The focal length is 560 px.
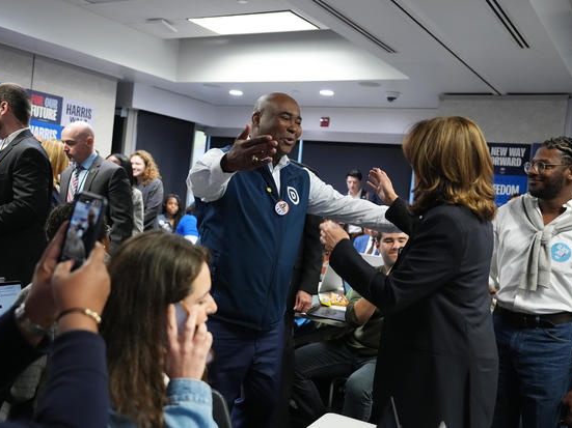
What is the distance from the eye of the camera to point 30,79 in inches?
270

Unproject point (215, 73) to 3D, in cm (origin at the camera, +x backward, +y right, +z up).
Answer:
(-769, -97, 194)

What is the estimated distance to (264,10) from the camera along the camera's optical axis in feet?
19.0

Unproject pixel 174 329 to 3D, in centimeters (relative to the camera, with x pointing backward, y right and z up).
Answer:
(-107, -21, -22)

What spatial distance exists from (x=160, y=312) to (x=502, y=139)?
623cm

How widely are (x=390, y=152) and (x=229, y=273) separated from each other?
7.30m

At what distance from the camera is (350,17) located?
4.32m

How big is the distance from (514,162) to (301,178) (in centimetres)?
497

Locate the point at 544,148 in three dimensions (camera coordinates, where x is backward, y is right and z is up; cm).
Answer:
(-237, 110, 28)

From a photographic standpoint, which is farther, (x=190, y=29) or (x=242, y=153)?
(x=190, y=29)

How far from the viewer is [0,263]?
9.03 ft

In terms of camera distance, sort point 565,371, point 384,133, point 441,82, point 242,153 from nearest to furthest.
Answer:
1. point 242,153
2. point 565,371
3. point 441,82
4. point 384,133

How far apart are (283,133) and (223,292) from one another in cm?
71

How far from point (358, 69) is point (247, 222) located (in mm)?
4998

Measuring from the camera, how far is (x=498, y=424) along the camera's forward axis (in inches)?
89.3

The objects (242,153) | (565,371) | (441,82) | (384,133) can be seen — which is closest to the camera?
(242,153)

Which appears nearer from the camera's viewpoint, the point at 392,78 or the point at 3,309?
the point at 3,309

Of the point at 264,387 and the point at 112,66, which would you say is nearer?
the point at 264,387

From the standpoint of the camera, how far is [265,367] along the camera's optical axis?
2185 millimetres

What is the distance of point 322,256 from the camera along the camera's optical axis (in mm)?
3318

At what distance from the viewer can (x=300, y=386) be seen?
3.31m

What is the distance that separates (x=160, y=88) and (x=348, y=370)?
6677mm

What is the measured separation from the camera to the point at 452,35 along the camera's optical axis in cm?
446
